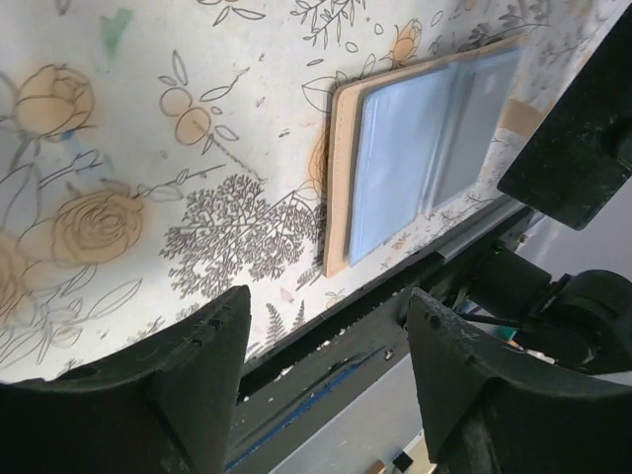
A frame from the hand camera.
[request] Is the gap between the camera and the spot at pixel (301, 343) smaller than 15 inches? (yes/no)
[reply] Yes
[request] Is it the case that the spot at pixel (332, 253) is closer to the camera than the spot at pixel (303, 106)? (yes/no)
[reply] No
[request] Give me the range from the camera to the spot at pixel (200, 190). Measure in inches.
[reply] 6.0
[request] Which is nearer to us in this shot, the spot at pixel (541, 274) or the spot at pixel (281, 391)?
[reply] spot at pixel (281, 391)
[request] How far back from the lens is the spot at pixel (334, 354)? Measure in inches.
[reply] 12.0
